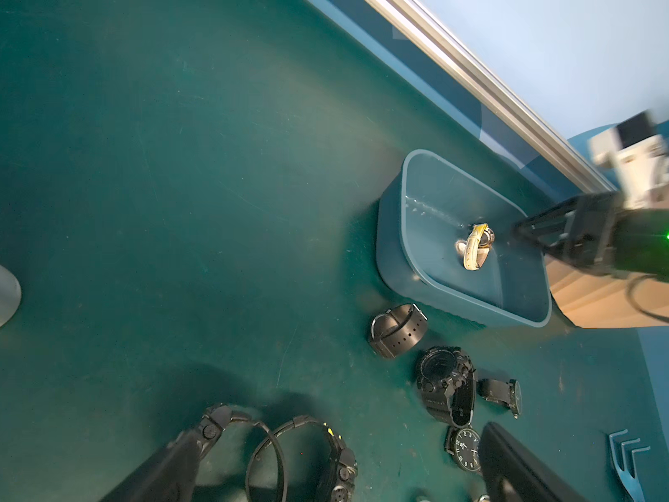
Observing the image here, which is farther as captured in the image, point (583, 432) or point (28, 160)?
point (583, 432)

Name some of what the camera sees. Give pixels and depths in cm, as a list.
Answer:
- watch [476, 247]: 37.0 cm
- storage box [393, 243]: 27.7 cm

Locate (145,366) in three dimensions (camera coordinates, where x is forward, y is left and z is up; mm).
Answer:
(196, 133, -76)

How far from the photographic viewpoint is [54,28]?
243 millimetres

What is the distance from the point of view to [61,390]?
0.570ft

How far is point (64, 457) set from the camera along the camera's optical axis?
0.165 meters

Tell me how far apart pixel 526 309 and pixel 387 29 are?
418 millimetres

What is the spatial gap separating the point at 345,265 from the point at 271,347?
4.29 inches

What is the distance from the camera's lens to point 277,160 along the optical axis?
303 millimetres

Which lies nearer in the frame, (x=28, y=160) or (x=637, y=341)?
(x=28, y=160)

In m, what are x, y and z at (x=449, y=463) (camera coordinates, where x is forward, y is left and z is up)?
(0.280, -0.120, -0.206)

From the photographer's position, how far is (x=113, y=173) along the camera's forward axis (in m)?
0.227

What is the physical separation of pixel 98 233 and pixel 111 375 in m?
0.095

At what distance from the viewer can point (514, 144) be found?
20.23 inches

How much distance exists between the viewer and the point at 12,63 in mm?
221

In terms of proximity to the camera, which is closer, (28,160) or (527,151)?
(28,160)

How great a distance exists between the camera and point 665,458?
0.487 meters

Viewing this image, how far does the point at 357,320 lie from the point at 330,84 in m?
0.290
